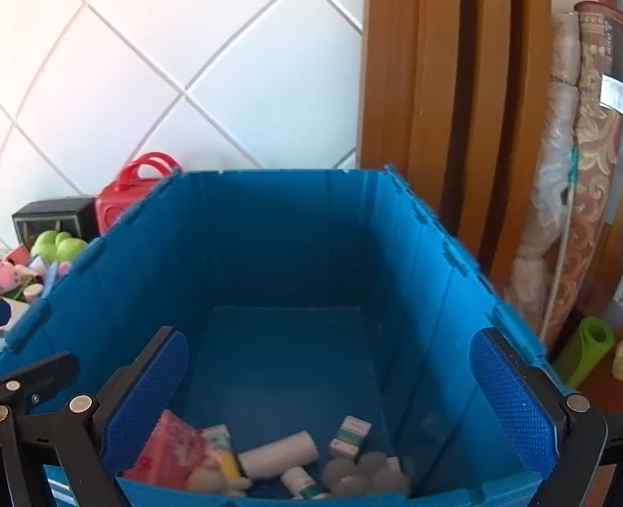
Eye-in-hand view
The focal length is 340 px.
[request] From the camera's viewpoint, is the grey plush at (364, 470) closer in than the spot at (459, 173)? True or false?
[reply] True.
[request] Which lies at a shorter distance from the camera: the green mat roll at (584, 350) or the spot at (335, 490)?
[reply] The spot at (335, 490).
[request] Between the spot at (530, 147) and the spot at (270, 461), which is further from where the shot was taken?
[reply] The spot at (530, 147).
